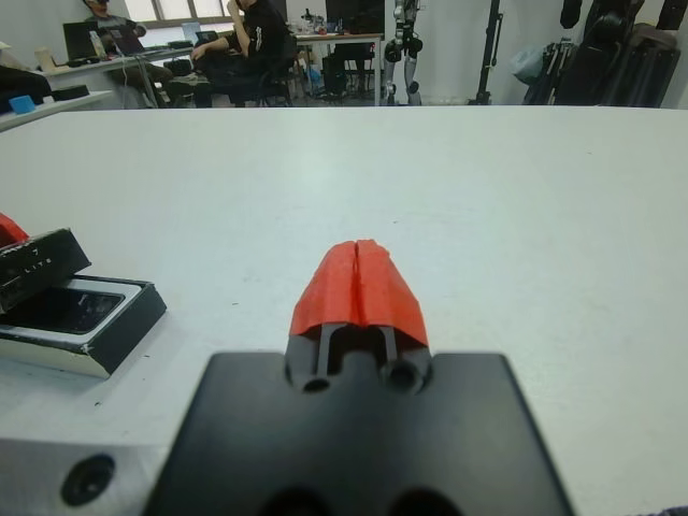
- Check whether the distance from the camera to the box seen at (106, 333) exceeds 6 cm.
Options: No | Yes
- Yes
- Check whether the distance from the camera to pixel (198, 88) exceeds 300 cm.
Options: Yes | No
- No
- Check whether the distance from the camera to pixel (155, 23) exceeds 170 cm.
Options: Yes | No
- Yes
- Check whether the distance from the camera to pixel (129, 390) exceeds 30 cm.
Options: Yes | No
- No
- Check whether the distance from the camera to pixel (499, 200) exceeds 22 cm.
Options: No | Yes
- Yes
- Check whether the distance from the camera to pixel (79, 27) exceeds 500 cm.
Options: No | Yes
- No
